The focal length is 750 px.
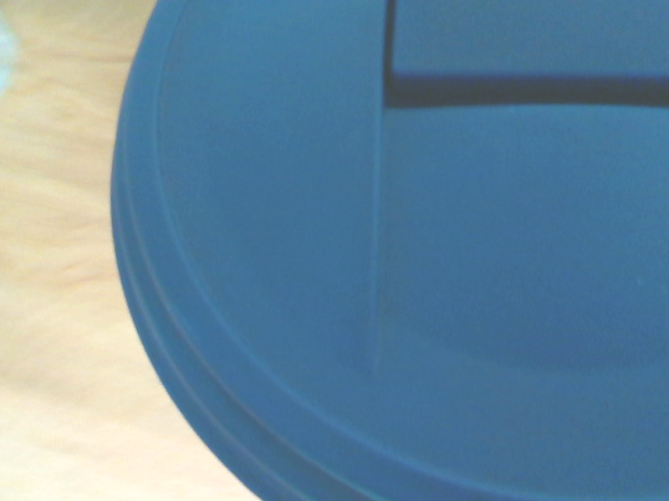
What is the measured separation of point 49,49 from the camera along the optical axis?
43.9 cm

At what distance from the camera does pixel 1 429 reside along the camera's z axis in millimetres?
395

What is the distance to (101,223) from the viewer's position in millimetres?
418

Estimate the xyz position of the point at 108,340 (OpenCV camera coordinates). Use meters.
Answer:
(-0.120, 0.048, 0.404)

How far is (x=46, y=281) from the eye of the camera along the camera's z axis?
1.349 ft

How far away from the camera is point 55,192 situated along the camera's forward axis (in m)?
0.42

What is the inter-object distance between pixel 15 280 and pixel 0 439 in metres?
0.08

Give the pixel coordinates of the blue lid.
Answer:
[452, 259]

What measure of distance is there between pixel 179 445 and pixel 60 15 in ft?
0.85

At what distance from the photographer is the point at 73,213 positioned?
1.375 ft

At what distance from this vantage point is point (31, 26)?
17.41 inches

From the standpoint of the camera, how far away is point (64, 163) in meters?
0.42

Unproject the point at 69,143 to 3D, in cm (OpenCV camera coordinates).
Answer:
(-15.0, -6.1, 42.8)

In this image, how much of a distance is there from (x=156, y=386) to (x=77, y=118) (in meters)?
0.16

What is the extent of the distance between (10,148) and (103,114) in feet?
0.18
